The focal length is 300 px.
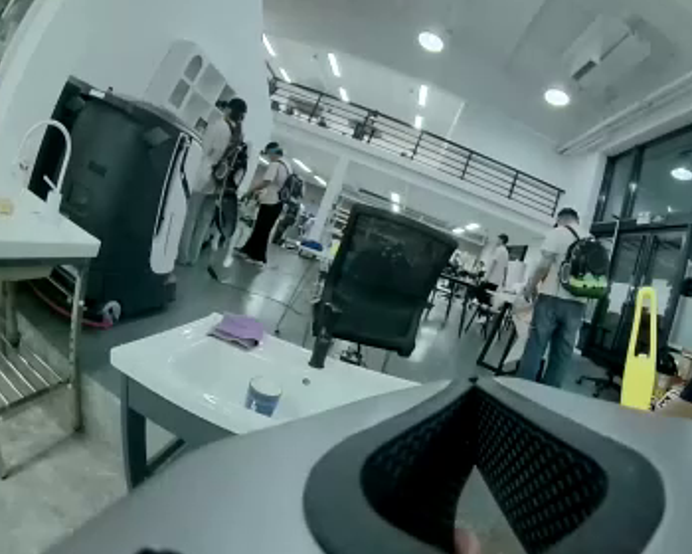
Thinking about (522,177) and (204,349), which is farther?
(522,177)

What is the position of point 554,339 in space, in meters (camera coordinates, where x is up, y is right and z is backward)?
(-0.498, 1.421, -1.754)

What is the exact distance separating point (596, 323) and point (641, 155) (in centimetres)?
344.7

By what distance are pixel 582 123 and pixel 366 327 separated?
6737mm

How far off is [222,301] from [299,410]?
2.017m

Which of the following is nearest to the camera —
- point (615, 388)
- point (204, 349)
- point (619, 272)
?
point (204, 349)

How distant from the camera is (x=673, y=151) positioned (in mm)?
2636

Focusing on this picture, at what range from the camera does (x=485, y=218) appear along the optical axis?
5.869 m

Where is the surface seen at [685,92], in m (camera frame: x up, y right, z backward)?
(2.754, 4.759, -1.934)

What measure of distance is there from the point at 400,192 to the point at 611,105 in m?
4.825

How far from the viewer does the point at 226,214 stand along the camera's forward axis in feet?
9.830

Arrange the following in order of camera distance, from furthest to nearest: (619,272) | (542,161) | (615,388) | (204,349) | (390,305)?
(542,161) → (619,272) → (615,388) → (390,305) → (204,349)

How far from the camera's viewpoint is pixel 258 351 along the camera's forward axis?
0.853 metres

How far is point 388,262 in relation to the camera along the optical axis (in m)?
1.297

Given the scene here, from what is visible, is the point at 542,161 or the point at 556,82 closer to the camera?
the point at 556,82

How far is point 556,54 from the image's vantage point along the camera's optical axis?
345.4 cm

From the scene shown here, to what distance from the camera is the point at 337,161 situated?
598.6 centimetres

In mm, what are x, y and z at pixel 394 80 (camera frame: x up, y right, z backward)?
(4282, 787, -5723)

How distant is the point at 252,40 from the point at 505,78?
4.829 meters

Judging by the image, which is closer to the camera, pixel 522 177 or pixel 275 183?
pixel 275 183

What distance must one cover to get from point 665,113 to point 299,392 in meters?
5.988

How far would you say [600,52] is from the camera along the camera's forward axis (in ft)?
8.430

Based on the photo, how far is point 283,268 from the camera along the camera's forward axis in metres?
4.411
